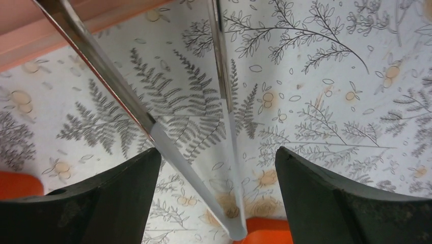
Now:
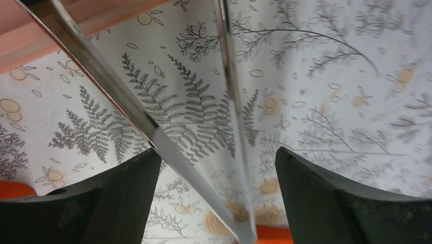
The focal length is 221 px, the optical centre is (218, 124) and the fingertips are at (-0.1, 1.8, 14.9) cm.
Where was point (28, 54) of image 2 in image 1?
[41, 47]
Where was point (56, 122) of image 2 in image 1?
[65, 114]
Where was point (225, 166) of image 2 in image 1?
[226, 158]
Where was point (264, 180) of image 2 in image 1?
[262, 172]
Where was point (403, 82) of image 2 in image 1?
[390, 78]
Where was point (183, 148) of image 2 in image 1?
[186, 140]
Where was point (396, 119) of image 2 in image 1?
[385, 113]
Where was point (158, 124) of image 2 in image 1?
[158, 118]
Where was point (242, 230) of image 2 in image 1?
[233, 225]
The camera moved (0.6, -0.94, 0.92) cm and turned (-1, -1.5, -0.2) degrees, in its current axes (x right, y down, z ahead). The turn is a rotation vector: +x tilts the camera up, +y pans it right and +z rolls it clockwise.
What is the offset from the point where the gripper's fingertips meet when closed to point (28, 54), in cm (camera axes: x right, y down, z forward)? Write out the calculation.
Match in image 1: (41, 47)
Lens distortion: small
Corrected for the turn = (41, 47) rotated by (1, 1.5, 0.2) degrees = (50, 44)
Disparity in x = 50 - 28 = 22 px
Pixels from centre = 50 - 218 = -168 px
Depth = (focal length × move right - pixels from centre × move ahead) / disparity = (221 × 0.6 - (-168) × 0.92) / 22 = (132.6 - (-154.56)) / 22 = 287.16 / 22 = 13.1 cm
Right of the camera = (x - centre x) × depth / focal length = (28 - 218) × 13.1 / 221 = -11.3 cm
Down from the camera = (y - centre y) × depth / focal length = (54 - 124) × 13.1 / 221 = -4.1 cm
Offset = (right, down, depth) - fingertips = (-11.3, -4.1, 13.1) - (-0.1, 1.8, 14.9) = (-11.2, -5.9, -1.8) cm
Between the fingers? no
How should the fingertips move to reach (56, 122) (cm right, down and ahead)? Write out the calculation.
Match in image 1: (65, 114)
Lens distortion: small
Corrected for the turn = (65, 114) rotated by (1, 1.5, 0.2) degrees = (73, 110)
Disparity in x = 73 - 56 = 17 px
Pixels from centre = 73 - 218 = -145 px
Depth = (focal length × move right - pixels from centre × move ahead) / disparity = (221 × 0.6 - (-145) × 0.92) / 17 = (132.6 - (-133.4)) / 17 = 266 / 17 = 15.6 cm
Right of the camera ≈ -11.6 cm
Down from the camera ≈ -0.2 cm
Offset = (right, down, depth) - fingertips = (-11.6, -0.2, 15.6) - (-0.1, 1.8, 14.9) = (-11.5, -2.0, 0.7) cm
Between the fingers? no
